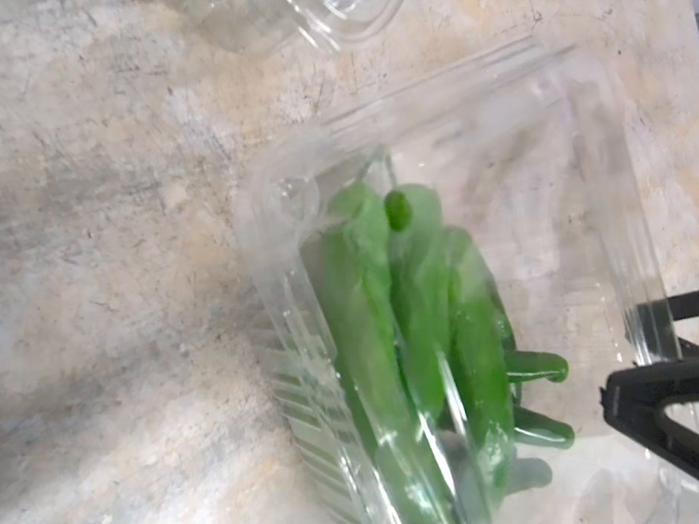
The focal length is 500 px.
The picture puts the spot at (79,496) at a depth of twelve centimetres.
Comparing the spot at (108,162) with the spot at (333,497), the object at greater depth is the spot at (333,497).
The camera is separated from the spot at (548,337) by twenty-six centimetres.
